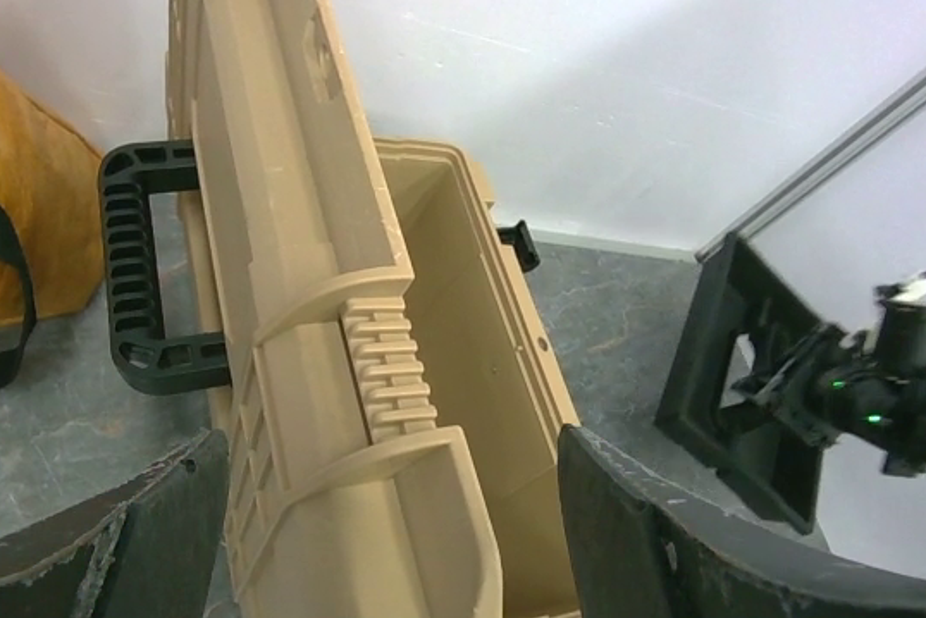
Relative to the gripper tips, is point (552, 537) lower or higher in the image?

Lower.

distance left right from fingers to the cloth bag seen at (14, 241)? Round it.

Left by 22 centimeters.

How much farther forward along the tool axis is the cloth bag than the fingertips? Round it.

~22 centimeters.

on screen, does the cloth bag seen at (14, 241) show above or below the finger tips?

Above.

